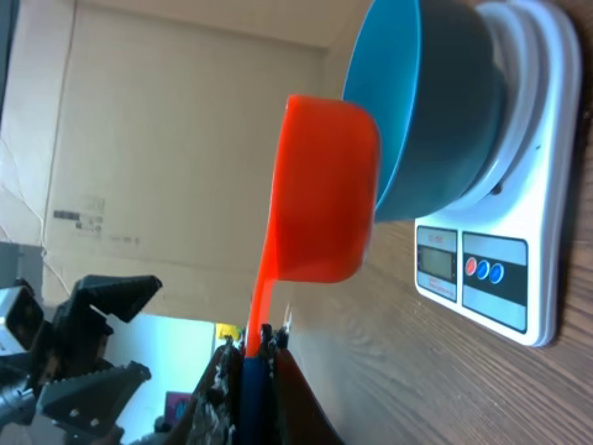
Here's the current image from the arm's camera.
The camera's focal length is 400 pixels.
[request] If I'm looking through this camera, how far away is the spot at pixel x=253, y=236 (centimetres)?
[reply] 111.3 centimetres
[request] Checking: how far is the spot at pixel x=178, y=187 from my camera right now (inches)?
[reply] 41.7 inches
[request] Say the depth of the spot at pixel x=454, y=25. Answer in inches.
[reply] 8.7 inches
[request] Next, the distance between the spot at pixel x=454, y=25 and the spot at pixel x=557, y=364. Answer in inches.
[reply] 7.8 inches
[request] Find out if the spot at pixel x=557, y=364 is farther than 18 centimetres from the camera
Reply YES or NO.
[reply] YES
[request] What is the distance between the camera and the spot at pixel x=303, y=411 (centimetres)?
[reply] 6.4 centimetres
